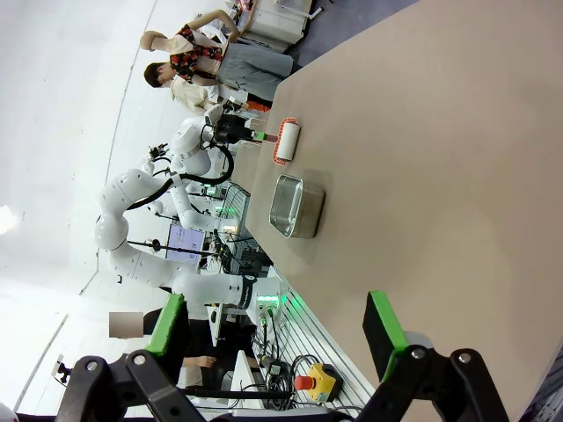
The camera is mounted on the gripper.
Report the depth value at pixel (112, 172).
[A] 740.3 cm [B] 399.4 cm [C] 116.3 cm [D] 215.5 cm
B
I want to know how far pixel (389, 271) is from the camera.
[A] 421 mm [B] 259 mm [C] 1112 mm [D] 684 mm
A
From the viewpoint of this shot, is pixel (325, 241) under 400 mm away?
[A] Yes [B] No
B
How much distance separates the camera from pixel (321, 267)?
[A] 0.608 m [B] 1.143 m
A
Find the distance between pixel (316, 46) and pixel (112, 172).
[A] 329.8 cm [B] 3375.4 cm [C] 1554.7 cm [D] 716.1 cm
A
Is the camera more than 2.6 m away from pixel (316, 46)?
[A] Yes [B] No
A
